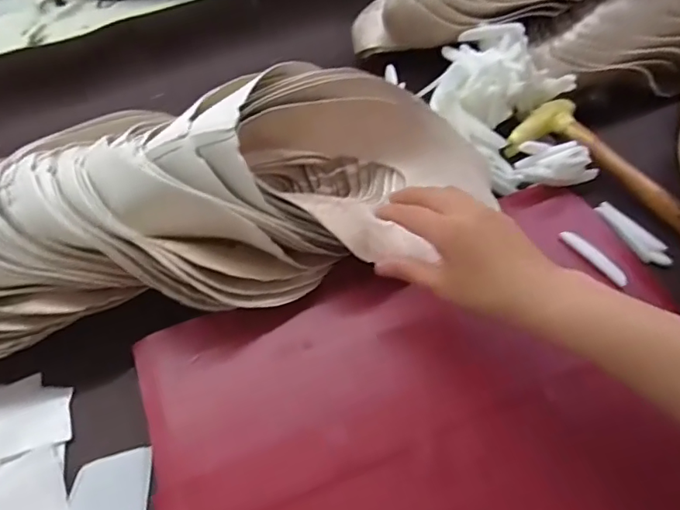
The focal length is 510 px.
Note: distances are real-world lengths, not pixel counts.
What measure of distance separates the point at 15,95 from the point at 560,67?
63.5cm

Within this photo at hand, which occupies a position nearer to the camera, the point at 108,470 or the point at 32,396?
the point at 108,470

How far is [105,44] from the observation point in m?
0.642

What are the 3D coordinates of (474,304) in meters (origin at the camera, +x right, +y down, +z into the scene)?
(0.091, 0.034, 0.350)

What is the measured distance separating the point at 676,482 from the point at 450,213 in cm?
21.5

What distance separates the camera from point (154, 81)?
0.691 metres

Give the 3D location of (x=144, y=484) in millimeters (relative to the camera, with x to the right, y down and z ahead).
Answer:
(-147, 173, 381)

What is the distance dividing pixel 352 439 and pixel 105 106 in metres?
0.556

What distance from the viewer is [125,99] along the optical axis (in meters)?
0.686

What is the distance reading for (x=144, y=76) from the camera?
683 mm

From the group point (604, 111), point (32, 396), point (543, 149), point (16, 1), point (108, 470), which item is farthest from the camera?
point (16, 1)

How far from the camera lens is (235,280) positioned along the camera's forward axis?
40.1 centimetres

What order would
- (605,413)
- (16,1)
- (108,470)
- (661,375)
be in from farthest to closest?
(16,1) → (108,470) → (605,413) → (661,375)

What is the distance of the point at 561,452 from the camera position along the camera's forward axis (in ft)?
1.161

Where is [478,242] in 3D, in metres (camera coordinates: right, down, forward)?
(0.091, -0.008, 0.338)

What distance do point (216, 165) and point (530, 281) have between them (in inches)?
9.54

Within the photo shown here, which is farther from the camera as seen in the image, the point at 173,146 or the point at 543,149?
the point at 543,149

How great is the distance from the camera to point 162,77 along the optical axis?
69.2cm

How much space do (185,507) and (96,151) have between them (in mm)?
272

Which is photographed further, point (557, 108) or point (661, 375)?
point (557, 108)

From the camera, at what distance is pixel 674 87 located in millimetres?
569

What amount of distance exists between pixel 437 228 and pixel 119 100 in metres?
0.527

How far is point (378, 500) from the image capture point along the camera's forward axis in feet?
1.171
